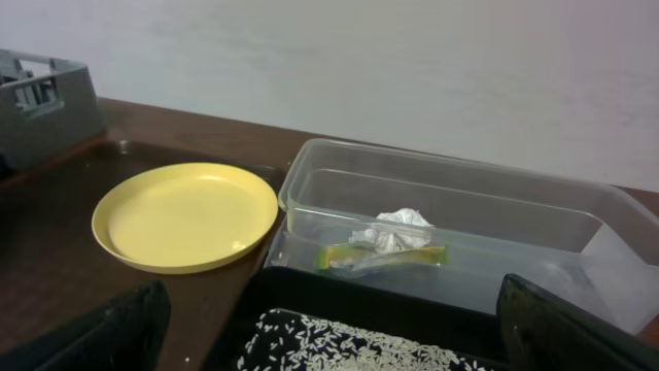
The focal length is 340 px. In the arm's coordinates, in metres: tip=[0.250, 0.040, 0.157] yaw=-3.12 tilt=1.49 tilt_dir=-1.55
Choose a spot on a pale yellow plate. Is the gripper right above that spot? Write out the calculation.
Pale yellow plate: pixel (183, 217)
Where the gripper would land: below the image
Offset right in the image ≈ -0.147 m
Offset up in the image ≈ 0.235 m
Image right, in the arm's axes = (cos(yaw), sin(yaw)) = (cos(-3.12), sin(-3.12)) = (-1.000, -0.022)
Image up, in the arm's axes = (-sin(yaw), cos(yaw)) = (0.022, -1.000)
Move = offset right × image right + offset up × image up = -0.147 × (-1.000, -0.022) + 0.235 × (0.022, -1.000) = (0.152, -0.232) m
New position = tip + move = (0.250, 0.040) + (0.152, -0.232) = (0.402, -0.192) m
Distance to move = √(0.152² + (-0.232)²) = 0.277 m
Lined up (within 0.02 m)? 0.277 ≥ 0.02, so no
